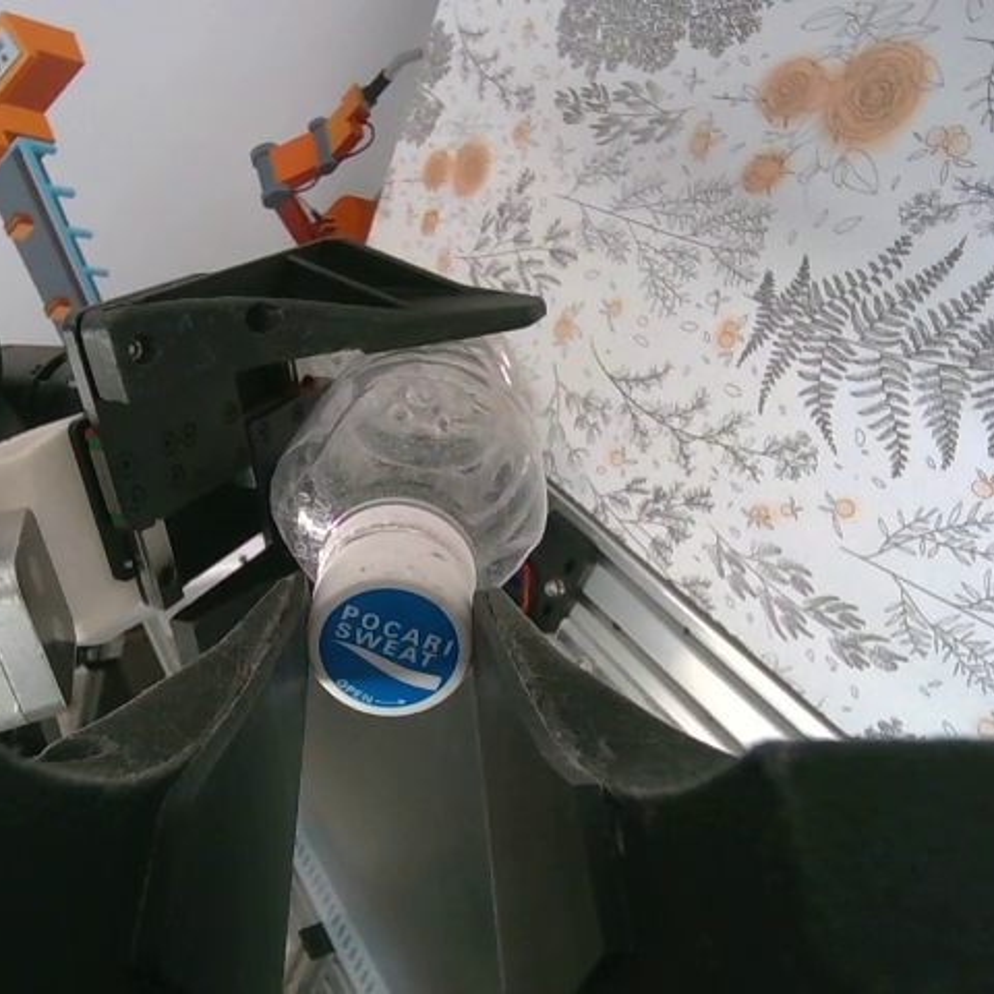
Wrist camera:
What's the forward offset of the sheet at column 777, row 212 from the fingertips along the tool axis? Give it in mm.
The sheet at column 777, row 212 is 287 mm ahead.
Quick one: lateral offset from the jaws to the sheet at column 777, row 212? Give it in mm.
That's 188 mm right.
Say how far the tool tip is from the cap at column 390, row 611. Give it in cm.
My estimate: 1.1 cm.
